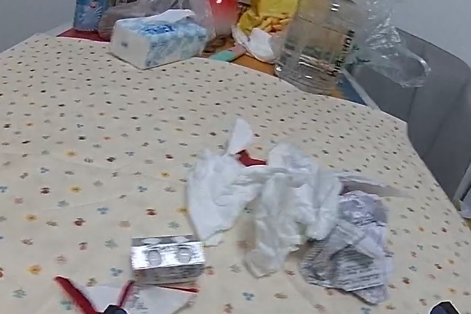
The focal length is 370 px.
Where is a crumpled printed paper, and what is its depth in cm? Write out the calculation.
Position in the image: (350, 257)
Endpoints: (339, 290), (373, 195)
Size in pixels = sqrt((373 - 339)**2 + (290 - 195)**2) = 101 px
True size ~ 7.5 cm
Distance from the camera = focal length * true size / size in pixels = 370 * 7.5 / 101 = 27.5 cm
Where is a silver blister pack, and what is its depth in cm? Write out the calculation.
Position in the image: (166, 259)
Endpoints: (167, 236), (167, 285)
Size in pixels = 285 - 236 = 49 px
True size ~ 3.0 cm
Distance from the camera = focal length * true size / size in pixels = 370 * 3.0 / 49 = 22.7 cm
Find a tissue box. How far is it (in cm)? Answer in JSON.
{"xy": [158, 37], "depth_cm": 48.1}
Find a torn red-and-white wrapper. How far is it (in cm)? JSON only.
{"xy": [134, 303], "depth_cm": 20.5}
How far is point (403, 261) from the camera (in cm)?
33.1
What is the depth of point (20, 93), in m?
0.350
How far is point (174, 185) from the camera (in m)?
0.310
